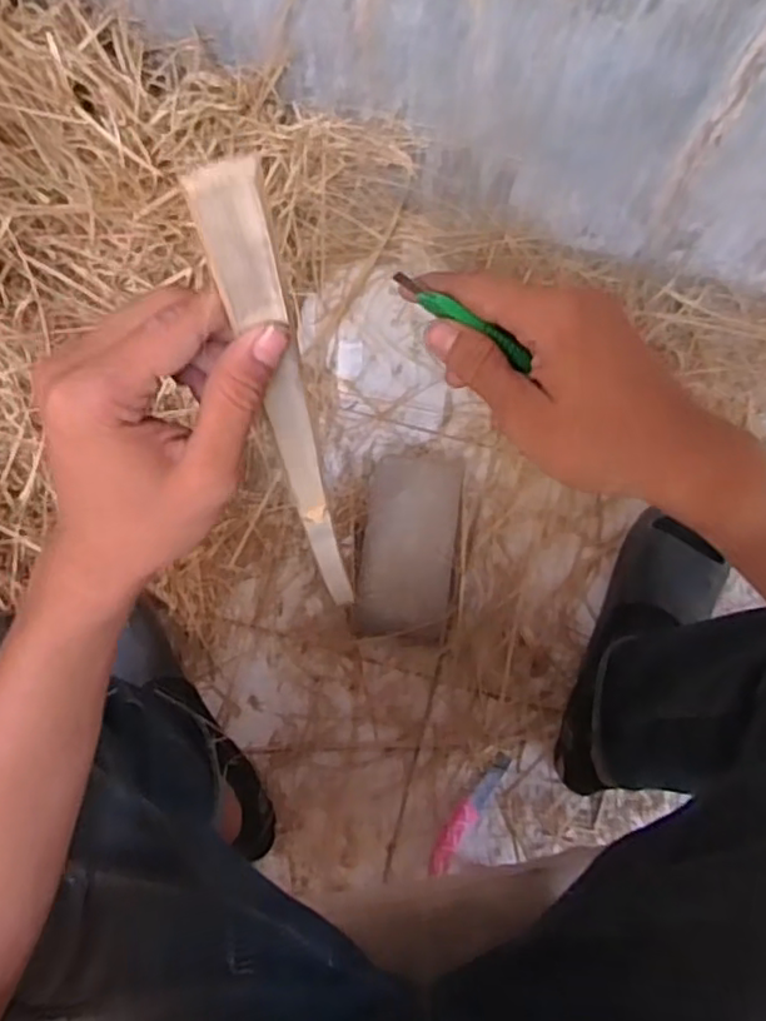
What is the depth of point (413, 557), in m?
0.842
